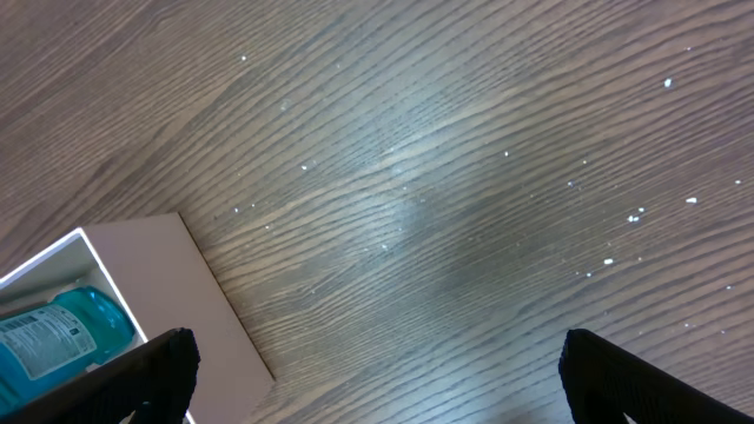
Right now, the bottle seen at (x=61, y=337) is three hundred fifty-five millimetres from the gripper tips.
